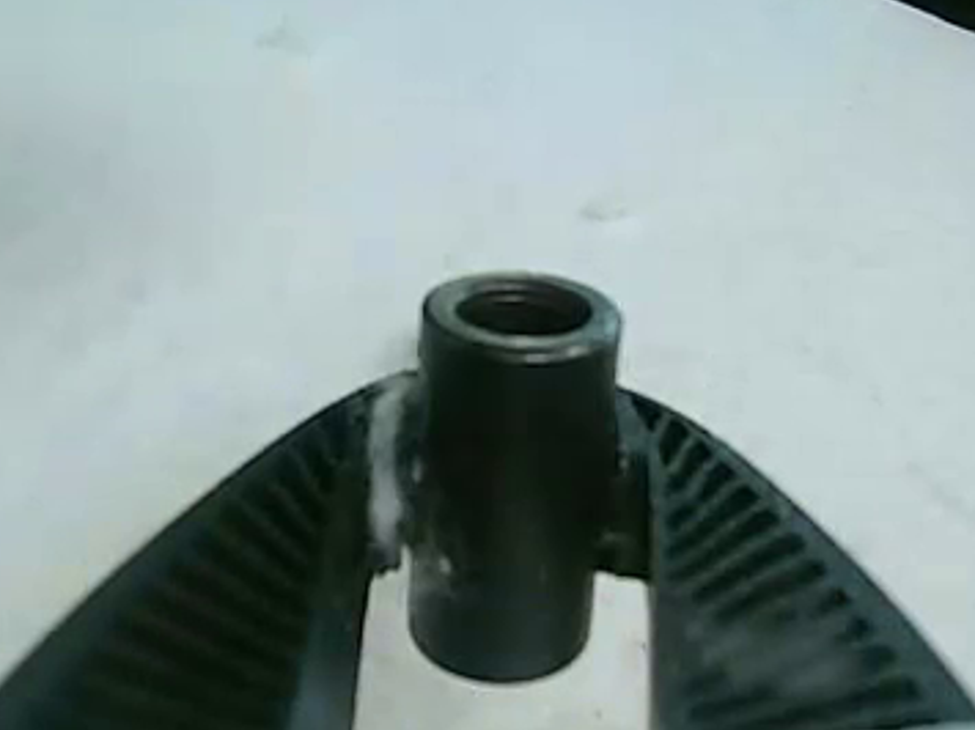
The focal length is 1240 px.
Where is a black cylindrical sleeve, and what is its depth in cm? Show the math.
Pixel: (520, 470)
Edge pixels: (506, 680), (524, 274)
Span in pixels = √((524 - 506)² + (680 - 274)²) = 406 px
Actual span ≈ 4.2 cm
Distance from the camera = focal length · actual span / span in pixels = 1240 · 4.2 / 406 = 12.8 cm
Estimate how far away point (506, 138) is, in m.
0.380
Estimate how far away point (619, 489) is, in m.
0.126
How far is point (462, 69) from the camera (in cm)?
41.1
